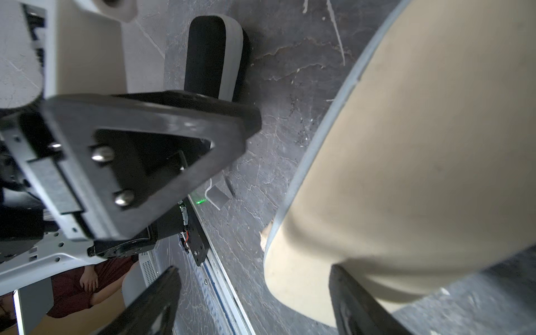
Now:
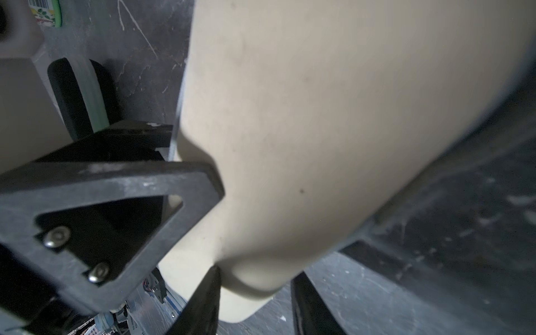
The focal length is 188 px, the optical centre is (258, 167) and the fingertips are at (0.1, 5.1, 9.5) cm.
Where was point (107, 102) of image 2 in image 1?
[239, 74]
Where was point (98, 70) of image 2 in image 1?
[244, 39]
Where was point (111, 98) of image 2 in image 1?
[241, 71]
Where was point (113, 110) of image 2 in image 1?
[238, 83]
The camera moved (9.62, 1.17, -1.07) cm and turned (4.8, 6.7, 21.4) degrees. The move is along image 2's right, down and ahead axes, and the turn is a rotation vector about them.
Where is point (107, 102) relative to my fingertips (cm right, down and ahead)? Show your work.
Same point in image 1: (239, 74)
Lens distortion: small
With the camera's turn undone = (239, 74) rotated by (-4.8, -6.7, -21.4) degrees = (188, 107)
Disparity in x = 188 - 107 = 81 px
Pixels from centre = 188 - 258 = -70 px
Depth = (focal length × move right - pixels from centre × move ahead) / disparity = (188 × 9.62 - (-70) × (-1.07)) / 81 = (1808.56 - 74.9) / 81 = 1733.66 / 81 = 21.4 cm
Right of the camera ≈ -17.1 cm
Down from the camera ≈ -7.1 cm
From the fingertips = (right, down, depth) - fingertips = (-17.1, -7.1, 21.4) - (0.1, 5.1, 9.5) = (-17.2, -12.2, 11.9) cm
Between the fingers? no
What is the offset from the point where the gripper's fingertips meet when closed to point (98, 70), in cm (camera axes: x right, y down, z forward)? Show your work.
Same point in image 1: (244, 39)
Lens distortion: small
With the camera's turn undone = (244, 39) rotated by (-4.8, -6.7, -21.4) degrees = (181, 75)
Disparity in x = 181 - 98 = 83 px
Pixels from centre = 181 - 258 = -77 px
Depth = (focal length × move right - pixels from centre × move ahead) / disparity = (188 × 9.62 - (-77) × (-1.07)) / 83 = (1808.56 - 82.39) / 83 = 1726.17 / 83 = 20.8 cm
Right of the camera ≈ -17.7 cm
Down from the camera ≈ -10.1 cm
From the fingertips = (right, down, depth) - fingertips = (-17.7, -10.1, 20.8) - (0.1, 5.1, 9.5) = (-17.8, -15.2, 11.3) cm
Between the fingers? no
